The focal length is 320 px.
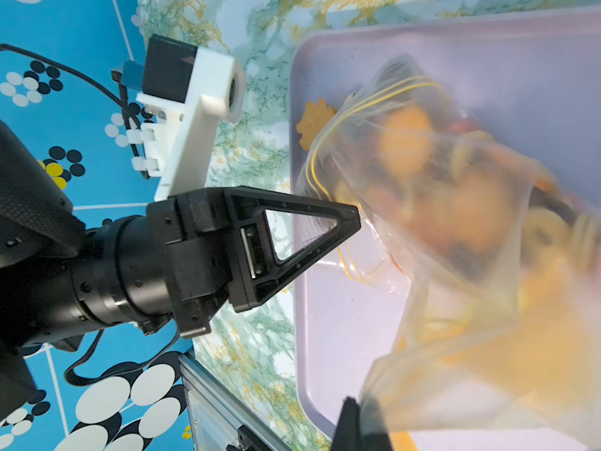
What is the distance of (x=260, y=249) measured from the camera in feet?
0.643

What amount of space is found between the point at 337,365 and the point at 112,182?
438 mm

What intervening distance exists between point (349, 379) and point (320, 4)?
314mm

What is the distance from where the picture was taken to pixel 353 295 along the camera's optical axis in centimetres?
28.9

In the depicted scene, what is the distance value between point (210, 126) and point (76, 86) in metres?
0.408

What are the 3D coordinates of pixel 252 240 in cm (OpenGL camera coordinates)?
(-2.6, -0.8, -19.4)

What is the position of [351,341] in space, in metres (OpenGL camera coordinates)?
(0.051, -0.104, -0.304)

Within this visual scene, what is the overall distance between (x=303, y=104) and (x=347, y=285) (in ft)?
0.511

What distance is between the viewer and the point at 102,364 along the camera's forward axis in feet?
1.960

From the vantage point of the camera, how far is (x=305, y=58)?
273 mm

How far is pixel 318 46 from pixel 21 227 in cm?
21.7

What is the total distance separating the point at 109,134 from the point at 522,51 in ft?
1.799

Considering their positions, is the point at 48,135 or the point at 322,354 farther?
the point at 48,135

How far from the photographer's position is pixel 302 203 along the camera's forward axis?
0.663 feet

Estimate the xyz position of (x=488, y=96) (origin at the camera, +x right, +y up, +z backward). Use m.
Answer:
(0.112, 0.071, -0.178)

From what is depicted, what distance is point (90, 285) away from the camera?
0.194 metres

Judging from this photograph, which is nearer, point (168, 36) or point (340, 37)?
point (340, 37)

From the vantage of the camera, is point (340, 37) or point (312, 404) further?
point (312, 404)

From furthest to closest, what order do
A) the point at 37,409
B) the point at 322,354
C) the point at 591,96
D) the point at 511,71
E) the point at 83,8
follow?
the point at 37,409 → the point at 83,8 → the point at 322,354 → the point at 511,71 → the point at 591,96

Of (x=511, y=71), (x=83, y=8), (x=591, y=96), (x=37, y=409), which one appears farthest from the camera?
(x=37, y=409)

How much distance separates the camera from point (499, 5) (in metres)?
0.168

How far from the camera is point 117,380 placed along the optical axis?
618 millimetres

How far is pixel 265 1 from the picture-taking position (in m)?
0.297
